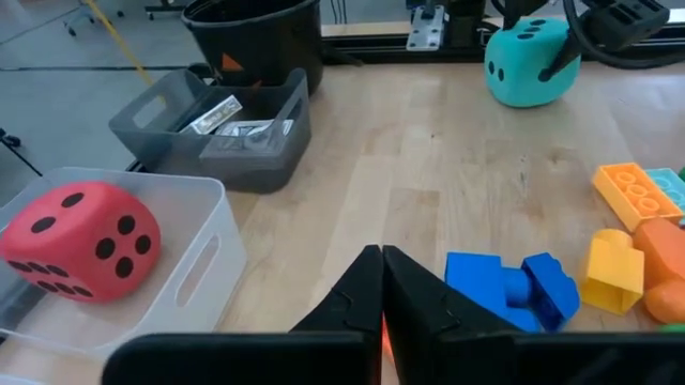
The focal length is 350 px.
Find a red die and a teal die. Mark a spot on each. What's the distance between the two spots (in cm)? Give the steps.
Red die: pixel (81, 240), depth ≈ 25.7 cm
Teal die: pixel (524, 47), depth ≈ 37.4 cm
Offset in the image plane ≈ 43.8 cm
Depth offset = 37.4 − 25.7 = 11.7 cm
Distance = √(offset in the image plane² + depth offset²) = √(43.8² + 11.7²) = 45.3 cm
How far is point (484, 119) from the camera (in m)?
0.42
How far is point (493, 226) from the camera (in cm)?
31.0
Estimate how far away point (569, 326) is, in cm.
24.1
